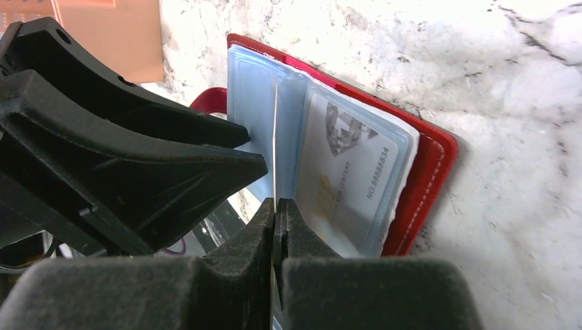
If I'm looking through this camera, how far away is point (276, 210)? 12.4 cm
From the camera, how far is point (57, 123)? 10.0 cm
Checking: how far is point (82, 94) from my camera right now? 14.6 cm
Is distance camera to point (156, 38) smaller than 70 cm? Yes
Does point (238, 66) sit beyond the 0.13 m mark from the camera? Yes
